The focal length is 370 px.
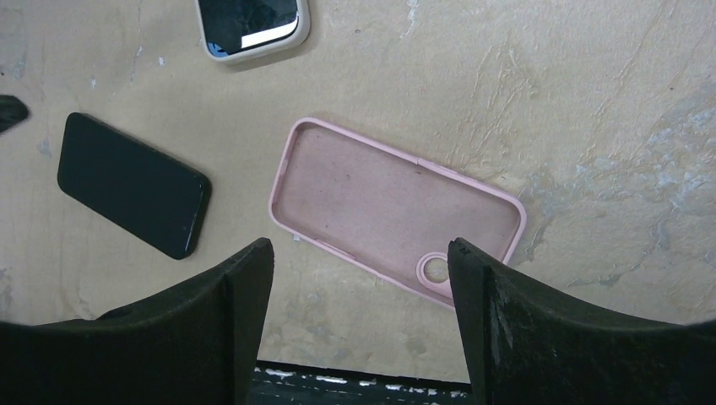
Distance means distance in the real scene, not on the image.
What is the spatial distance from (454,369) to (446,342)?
0.72 inches

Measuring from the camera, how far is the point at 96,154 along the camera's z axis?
0.290 m

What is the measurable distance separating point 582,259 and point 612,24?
0.402ft

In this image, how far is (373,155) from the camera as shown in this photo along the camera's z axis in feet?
0.749

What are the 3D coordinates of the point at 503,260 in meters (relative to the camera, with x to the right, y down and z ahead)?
(0.079, 0.030, 0.210)

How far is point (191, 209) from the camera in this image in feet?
0.881

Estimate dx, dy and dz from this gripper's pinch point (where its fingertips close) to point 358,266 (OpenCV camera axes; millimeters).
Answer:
(-3, 23, 92)

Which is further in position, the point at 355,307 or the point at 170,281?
the point at 170,281

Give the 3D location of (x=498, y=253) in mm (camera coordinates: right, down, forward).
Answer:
(78, 26, 215)

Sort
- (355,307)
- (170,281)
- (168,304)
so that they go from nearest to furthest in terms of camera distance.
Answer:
(168,304) → (355,307) → (170,281)

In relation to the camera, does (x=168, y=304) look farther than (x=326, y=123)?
No

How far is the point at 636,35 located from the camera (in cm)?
17.9

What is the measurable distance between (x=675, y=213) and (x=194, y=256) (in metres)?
0.310

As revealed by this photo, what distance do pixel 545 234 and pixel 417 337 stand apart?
102mm

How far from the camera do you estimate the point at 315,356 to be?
0.265m

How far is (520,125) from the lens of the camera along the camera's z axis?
0.201 metres

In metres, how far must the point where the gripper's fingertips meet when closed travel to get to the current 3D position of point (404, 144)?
0.094

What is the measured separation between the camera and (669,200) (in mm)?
185

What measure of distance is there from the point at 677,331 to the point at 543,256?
0.178m

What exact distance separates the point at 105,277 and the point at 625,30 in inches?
16.20

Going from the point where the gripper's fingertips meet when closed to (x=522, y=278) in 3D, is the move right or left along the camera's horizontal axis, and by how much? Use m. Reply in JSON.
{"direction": "right", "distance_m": 0.046}

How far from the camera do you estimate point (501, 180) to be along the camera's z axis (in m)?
0.209

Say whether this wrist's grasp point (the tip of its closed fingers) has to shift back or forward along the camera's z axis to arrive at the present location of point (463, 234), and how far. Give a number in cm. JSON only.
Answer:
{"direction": "forward", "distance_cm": 6.9}

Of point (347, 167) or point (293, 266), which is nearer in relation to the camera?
point (347, 167)

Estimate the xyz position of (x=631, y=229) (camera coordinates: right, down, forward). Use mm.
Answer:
(142, 11, 192)

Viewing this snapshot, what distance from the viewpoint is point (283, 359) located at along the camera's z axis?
0.275 metres

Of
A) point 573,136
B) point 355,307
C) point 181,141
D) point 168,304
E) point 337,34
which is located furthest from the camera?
point 181,141
